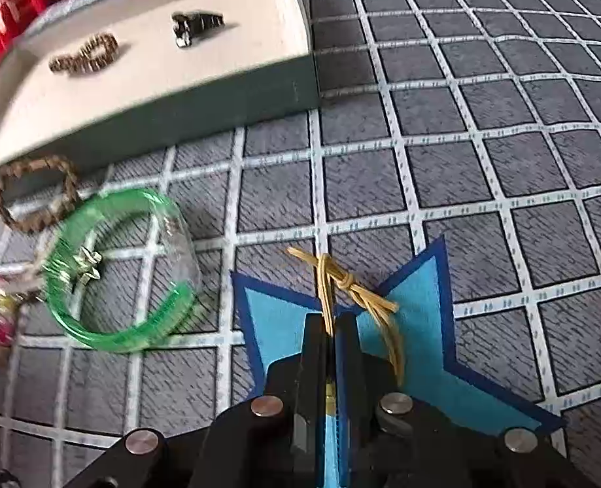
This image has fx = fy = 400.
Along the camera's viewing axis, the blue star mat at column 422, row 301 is 14.4 cm out.
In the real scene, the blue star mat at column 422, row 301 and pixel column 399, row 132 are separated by 8.7 cm, point to point.
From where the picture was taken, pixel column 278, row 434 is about 7.6 cm away.
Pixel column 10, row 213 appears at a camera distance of 19.7 cm.
